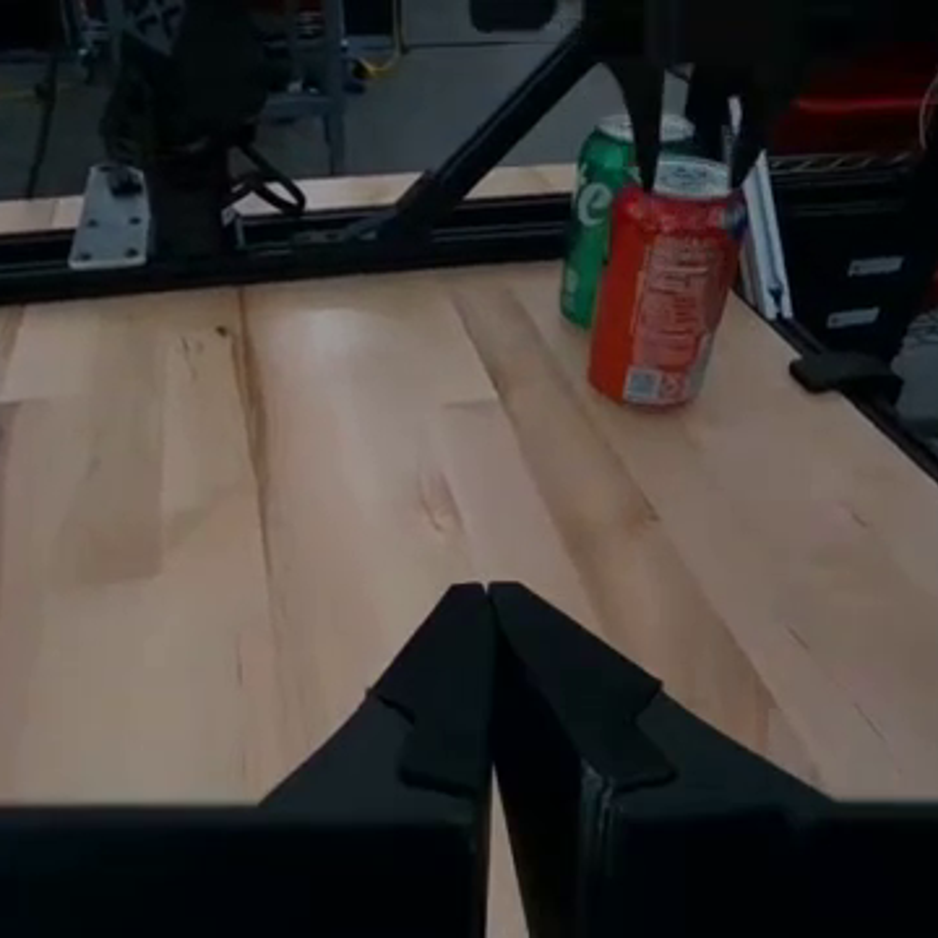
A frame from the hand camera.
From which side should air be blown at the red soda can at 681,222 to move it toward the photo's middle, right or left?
right
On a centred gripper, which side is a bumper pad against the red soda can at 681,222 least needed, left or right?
left
